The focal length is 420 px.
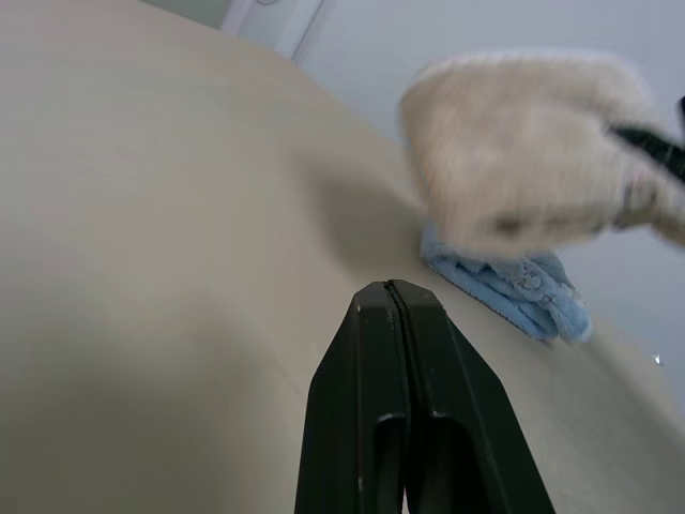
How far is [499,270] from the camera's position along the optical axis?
35.4cm

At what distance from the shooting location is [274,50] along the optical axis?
2.657ft

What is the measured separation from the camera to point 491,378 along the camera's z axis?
6.5 cm

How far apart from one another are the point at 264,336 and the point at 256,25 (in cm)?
78.8

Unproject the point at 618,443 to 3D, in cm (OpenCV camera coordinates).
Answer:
(20.4, 13.7, 30.8)

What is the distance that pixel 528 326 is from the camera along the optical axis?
365 millimetres

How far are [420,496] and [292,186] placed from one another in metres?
0.29

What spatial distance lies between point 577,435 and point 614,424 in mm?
75

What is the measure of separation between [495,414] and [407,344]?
0.65 inches

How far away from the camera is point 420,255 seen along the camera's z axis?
381 millimetres

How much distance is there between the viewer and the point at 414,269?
1.157ft

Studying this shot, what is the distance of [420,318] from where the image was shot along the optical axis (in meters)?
0.07

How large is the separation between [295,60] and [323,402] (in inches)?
33.76

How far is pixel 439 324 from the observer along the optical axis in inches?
2.83

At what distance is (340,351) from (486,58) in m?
0.22

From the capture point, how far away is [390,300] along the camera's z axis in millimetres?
79

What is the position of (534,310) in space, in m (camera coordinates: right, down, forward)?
(0.165, 0.044, 0.360)

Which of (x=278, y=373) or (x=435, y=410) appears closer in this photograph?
(x=435, y=410)

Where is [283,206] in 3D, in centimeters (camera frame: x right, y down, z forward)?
(-4.3, -3.8, 30.3)
